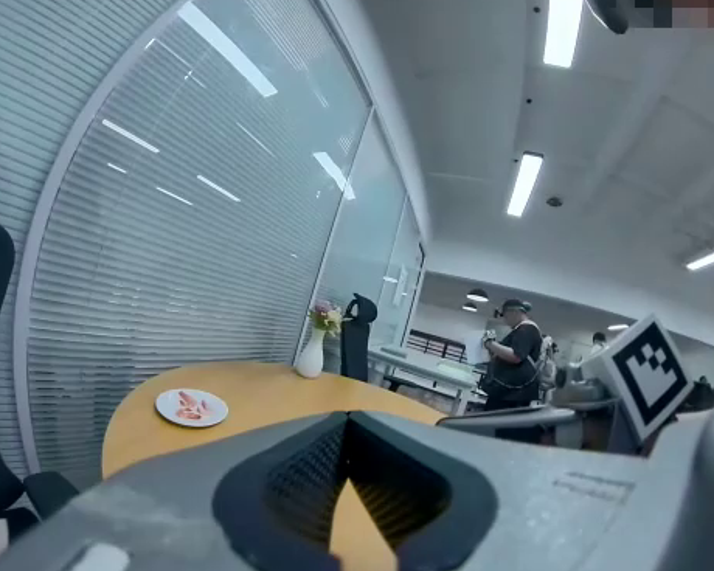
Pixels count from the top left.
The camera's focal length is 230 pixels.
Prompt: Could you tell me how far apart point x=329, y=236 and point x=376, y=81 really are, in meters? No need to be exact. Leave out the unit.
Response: 1.15

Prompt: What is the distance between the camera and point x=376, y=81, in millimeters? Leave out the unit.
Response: 1287

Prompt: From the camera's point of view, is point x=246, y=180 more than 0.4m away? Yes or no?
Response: yes

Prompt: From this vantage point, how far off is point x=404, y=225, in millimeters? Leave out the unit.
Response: 2446

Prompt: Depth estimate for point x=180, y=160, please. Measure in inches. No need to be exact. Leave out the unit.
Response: 20

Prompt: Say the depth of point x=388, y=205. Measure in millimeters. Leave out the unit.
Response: 1921

